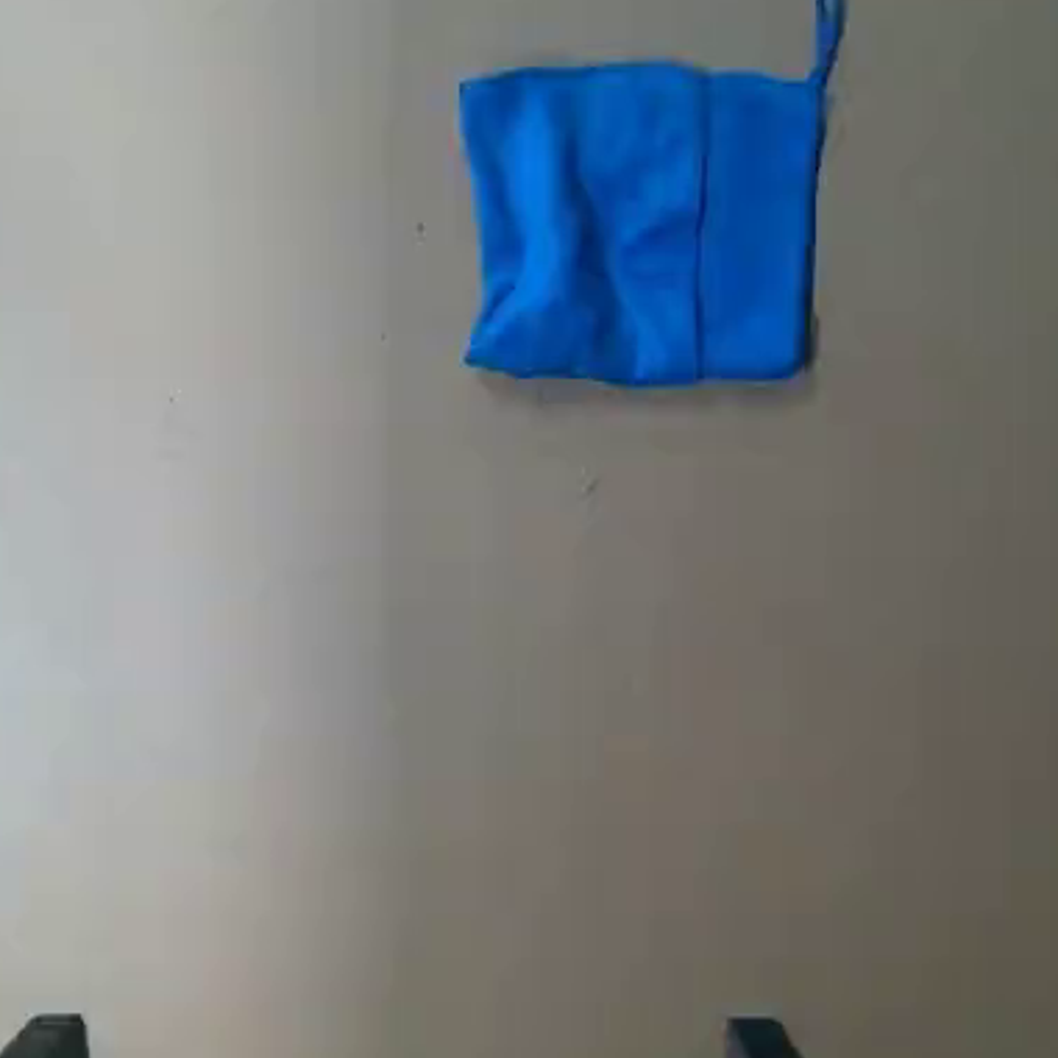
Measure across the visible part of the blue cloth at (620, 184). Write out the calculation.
Physical size ≈ 16.7 cm
Edge pixels: (473, 188), (813, 180)
Size in the image = sqrt((813 - 473)^2 + (188 - 180)^2) = 340 px
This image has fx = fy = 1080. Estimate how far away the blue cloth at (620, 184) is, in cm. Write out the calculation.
Depth = focal length * physical size / size in the image = 1080 * 16.7 / 340 = 53.0 cm
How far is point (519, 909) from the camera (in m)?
0.629
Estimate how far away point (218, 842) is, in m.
0.623
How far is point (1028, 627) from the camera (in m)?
0.582
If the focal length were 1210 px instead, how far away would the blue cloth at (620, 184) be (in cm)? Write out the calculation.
Depth = focal length * physical size / size in the image = 1210 * 16.7 / 340 = 59.4 cm
